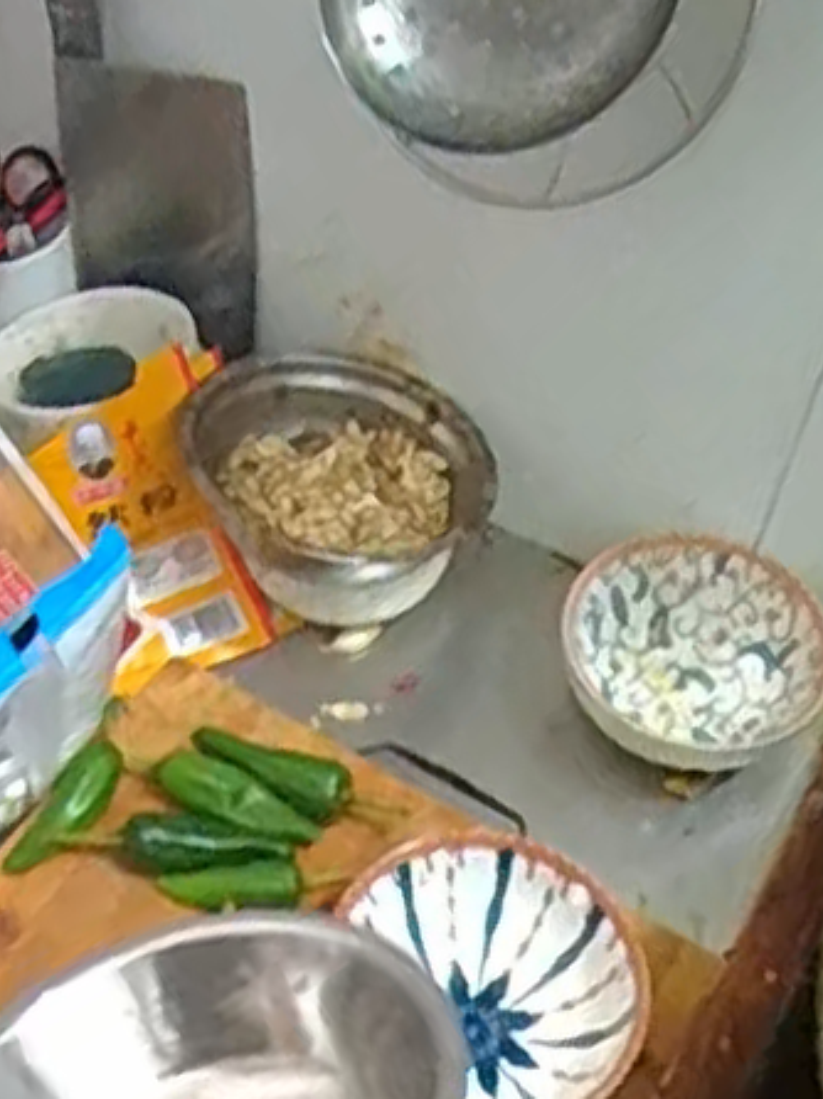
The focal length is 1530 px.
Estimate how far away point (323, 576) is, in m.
0.717
